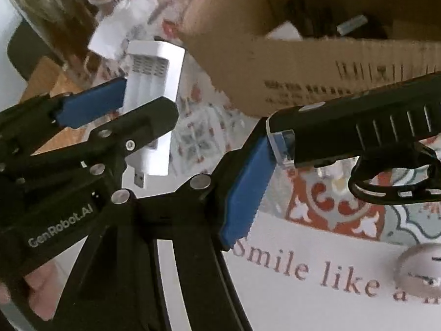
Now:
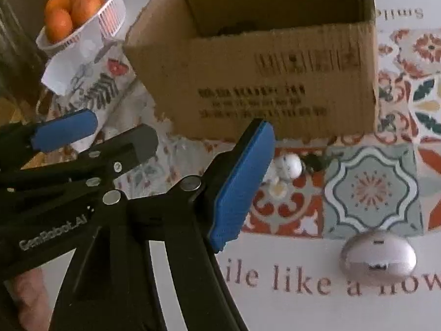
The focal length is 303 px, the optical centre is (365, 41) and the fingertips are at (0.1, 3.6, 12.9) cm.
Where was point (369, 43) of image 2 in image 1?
out of view
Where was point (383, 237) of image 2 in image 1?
out of view
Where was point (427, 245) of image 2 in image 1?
out of view
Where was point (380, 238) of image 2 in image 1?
[438, 254]
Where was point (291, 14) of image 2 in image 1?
out of view
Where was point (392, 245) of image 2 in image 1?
out of view
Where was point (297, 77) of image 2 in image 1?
[382, 84]
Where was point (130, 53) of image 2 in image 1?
[185, 37]
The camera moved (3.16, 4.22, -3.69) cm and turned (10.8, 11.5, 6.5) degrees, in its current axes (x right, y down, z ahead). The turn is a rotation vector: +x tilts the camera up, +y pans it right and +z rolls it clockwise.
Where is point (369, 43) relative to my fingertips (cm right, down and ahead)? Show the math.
Same point in image 1: out of view, so can't triangulate
Depth by eye: about 22.5 cm
Right of the camera = (x - centre x) * depth / focal length = (369 - 365) * 22.5 / 303 = 0.3 cm
Down from the camera = (y - centre y) * depth / focal length = (43 - 41) * 22.5 / 303 = 0.1 cm
Offset = (right, down, depth) - fingertips = (0.3, 0.1, 22.5) - (0.1, 3.6, 12.9) = (0.2, -3.5, 9.6) cm
Between the fingers? no
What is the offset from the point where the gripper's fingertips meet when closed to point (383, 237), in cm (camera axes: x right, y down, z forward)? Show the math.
Same point in image 1: out of view, so can't triangulate
Depth by eye: about 20.7 cm
Right of the camera: about 1.5 cm
Down from the camera: about 15.8 cm
Offset = (right, down, depth) - fingertips = (1.5, 15.8, 20.7) - (0.1, 3.6, 12.9) = (1.4, 12.2, 7.8) cm
Between the fingers? no
